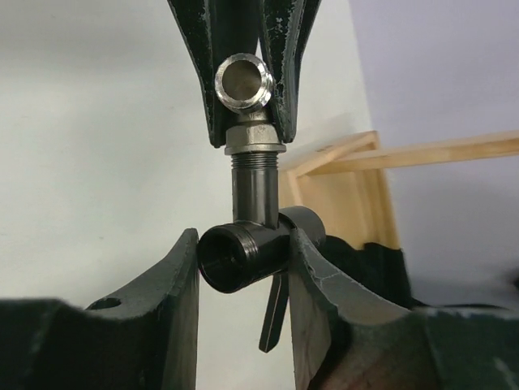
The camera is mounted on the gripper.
The surface at (233, 366) appears at a camera distance of 16.2 inches.
In camera coordinates, the dark T-shaped fitting at (236, 258) has a depth of 5.1 inches.
Looking through the camera, the surface at (258, 304) is about 17.4 inches away.
